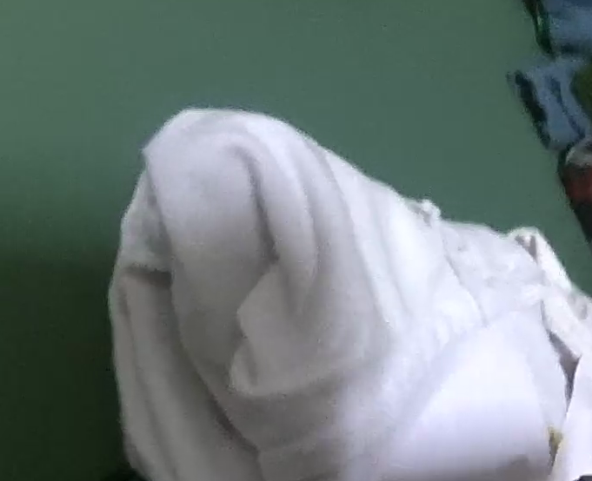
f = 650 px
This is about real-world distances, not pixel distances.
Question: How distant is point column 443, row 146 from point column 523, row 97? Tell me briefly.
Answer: Estimated: 12.4 cm.

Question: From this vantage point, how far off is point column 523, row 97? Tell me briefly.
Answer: It's about 40.2 cm away.

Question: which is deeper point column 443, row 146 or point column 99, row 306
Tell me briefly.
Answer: The more distant is point column 443, row 146.

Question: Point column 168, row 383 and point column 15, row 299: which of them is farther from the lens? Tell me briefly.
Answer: It's point column 15, row 299.

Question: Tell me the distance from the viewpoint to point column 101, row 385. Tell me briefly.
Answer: The camera is 16.3 cm from point column 101, row 385.

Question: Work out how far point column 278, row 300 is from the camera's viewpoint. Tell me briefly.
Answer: It's 12.0 cm away.

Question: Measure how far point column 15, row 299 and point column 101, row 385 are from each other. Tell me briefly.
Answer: Around 3.3 cm.

